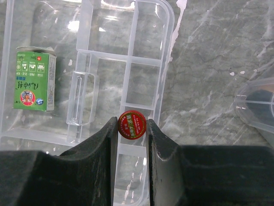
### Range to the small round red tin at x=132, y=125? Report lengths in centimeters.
14.6

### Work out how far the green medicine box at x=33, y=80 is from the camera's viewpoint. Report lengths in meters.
0.162

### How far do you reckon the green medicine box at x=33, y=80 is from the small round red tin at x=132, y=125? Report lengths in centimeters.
10.6

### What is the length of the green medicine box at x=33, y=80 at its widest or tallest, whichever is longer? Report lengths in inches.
2.5

